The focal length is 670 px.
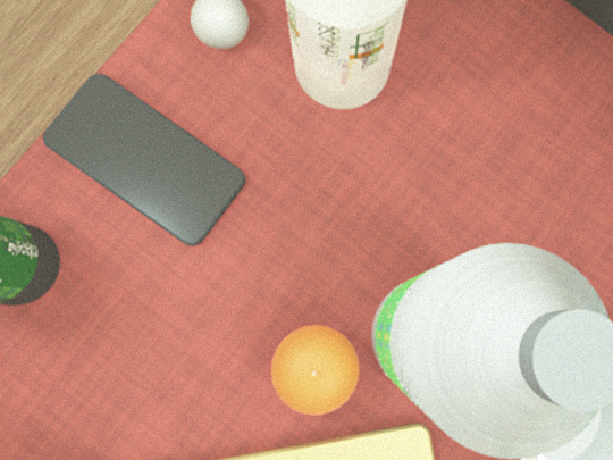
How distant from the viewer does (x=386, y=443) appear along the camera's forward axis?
19.04 inches

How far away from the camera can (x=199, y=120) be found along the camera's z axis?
0.53m

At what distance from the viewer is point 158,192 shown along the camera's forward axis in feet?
1.70

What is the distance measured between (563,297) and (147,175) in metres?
0.36

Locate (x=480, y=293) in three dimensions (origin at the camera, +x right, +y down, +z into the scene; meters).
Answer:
(0.066, 0.024, 0.249)

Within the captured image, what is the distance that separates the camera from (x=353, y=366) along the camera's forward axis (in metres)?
0.46

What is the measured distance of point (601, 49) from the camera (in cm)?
52.9

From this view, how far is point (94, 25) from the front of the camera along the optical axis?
1485 millimetres

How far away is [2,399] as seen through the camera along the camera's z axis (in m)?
0.51

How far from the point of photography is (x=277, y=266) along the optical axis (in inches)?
20.27

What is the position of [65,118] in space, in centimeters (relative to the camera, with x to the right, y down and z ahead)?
(-18.0, -8.4, 52.7)

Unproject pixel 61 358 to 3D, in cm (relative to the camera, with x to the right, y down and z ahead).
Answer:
(-17.5, 9.3, 51.2)

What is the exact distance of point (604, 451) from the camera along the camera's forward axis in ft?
1.50
